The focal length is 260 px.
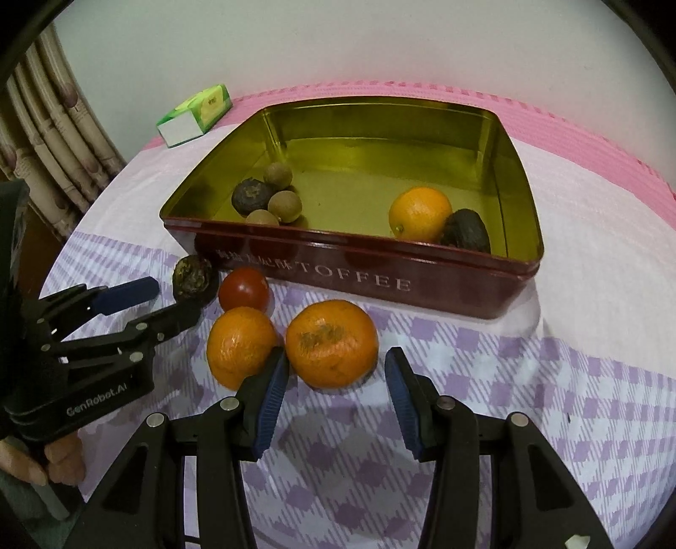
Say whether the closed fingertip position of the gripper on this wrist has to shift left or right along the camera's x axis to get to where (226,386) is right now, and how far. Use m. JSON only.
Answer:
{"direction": "left", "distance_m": 0.055}

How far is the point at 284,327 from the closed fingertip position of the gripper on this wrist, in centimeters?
3.9

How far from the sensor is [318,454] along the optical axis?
109 mm

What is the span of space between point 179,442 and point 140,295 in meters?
0.150

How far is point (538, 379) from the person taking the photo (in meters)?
0.097

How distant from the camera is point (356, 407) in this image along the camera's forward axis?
0.118 meters

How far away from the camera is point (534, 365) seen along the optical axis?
4.04 inches

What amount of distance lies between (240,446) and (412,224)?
131 millimetres

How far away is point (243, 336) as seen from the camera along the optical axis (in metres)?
0.110

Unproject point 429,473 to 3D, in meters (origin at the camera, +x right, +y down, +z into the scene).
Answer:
(0.044, 0.088, 0.094)

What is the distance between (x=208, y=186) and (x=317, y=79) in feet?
1.164

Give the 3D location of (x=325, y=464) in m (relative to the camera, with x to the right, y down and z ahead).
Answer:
(-0.005, 0.086, 0.106)

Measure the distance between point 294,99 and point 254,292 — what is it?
1.293 ft

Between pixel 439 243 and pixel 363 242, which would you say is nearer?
pixel 363 242

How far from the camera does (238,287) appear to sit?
0.445 feet

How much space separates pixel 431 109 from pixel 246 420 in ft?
0.844

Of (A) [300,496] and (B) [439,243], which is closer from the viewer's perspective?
(A) [300,496]

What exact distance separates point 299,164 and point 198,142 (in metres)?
0.253

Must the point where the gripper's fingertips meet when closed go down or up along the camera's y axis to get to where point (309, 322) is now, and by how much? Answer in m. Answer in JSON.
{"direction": "up", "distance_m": 0.021}

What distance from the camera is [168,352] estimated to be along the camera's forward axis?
15.1 centimetres

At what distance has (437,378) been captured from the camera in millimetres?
118

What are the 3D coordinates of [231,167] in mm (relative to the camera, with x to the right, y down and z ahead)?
(-100, -114, 217)

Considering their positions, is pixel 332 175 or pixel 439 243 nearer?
pixel 439 243

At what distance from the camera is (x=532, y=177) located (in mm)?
178

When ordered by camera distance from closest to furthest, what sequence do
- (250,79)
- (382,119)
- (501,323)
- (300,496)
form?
(300,496)
(501,323)
(382,119)
(250,79)

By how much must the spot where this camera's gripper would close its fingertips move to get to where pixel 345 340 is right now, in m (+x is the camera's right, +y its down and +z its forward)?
(0.003, -0.015, -0.025)

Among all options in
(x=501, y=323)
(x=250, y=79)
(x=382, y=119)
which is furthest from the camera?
(x=250, y=79)
